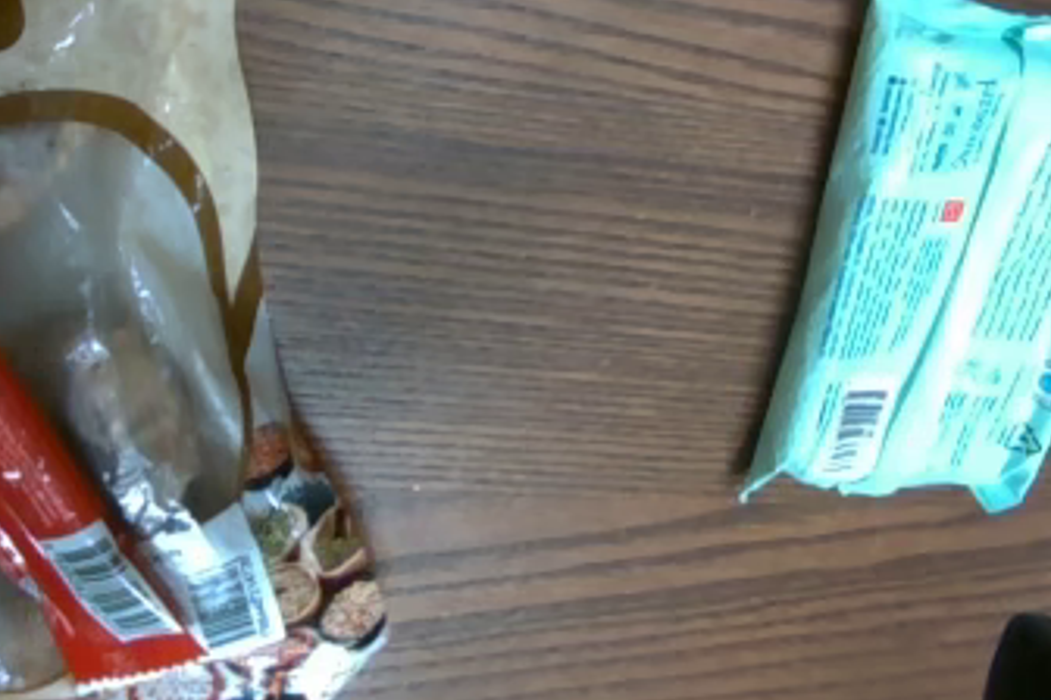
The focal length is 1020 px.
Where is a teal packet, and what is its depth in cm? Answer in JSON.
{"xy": [1021, 110], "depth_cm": 21.8}
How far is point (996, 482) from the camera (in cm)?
26.4
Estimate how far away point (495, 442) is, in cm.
25.6
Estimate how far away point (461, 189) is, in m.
0.230
